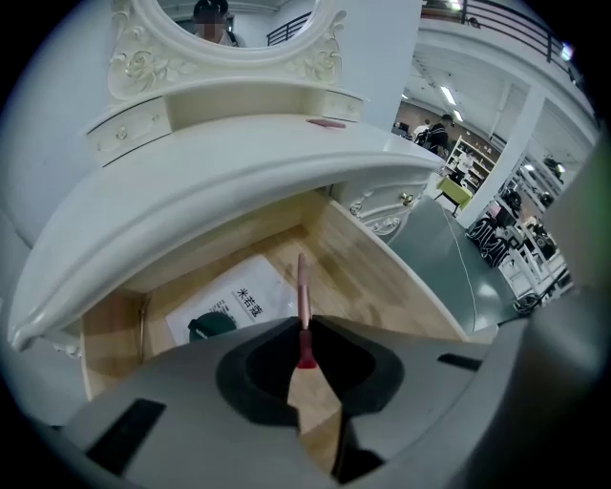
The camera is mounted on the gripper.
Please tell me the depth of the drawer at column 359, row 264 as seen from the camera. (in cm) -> 15.2 cm.
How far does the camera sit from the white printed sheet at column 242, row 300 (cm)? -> 15.0 cm.
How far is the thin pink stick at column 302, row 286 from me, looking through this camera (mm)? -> 134 mm.
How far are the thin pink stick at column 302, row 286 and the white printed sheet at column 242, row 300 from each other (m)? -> 0.073 m.
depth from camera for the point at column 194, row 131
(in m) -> 0.167 m.
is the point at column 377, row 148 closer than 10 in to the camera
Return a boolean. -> True
